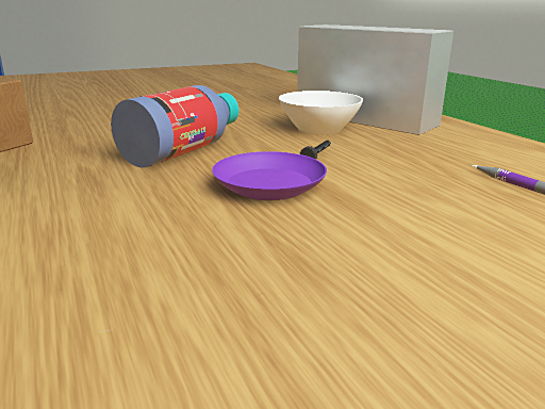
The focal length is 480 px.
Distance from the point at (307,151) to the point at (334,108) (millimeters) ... 83
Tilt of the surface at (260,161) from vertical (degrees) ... 45
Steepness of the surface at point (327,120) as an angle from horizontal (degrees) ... 56
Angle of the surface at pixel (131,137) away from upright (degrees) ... 0
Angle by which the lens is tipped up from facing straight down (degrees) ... 67
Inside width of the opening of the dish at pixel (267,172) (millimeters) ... 80
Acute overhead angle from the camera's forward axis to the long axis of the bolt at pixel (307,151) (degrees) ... 28
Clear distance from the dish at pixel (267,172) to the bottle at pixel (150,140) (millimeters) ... 45
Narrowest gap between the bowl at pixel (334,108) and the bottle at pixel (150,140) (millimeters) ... 46
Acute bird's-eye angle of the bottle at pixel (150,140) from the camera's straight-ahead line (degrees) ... 32
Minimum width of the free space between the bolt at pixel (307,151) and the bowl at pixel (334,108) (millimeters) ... 39
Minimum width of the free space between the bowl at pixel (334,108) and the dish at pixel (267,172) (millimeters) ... 93
